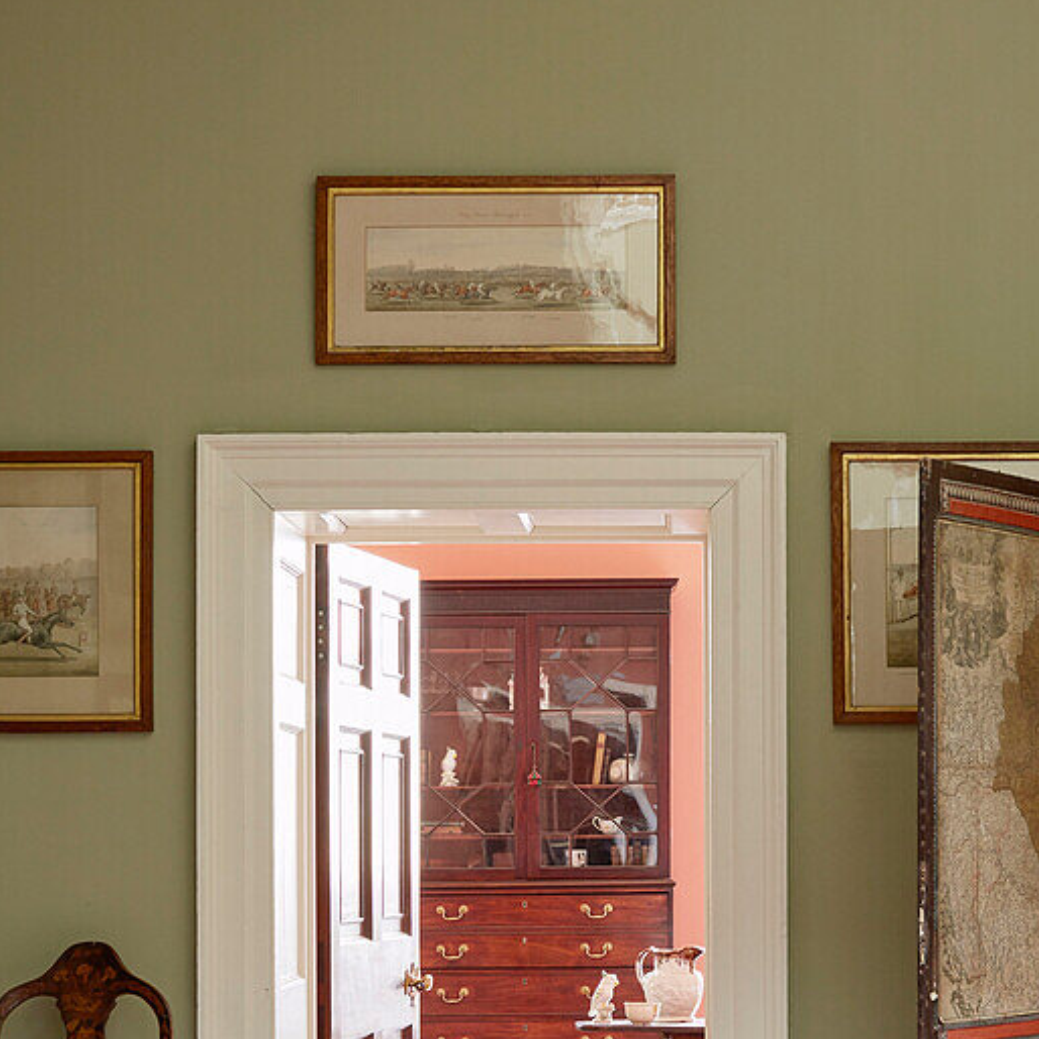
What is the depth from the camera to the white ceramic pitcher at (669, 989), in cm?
833.6
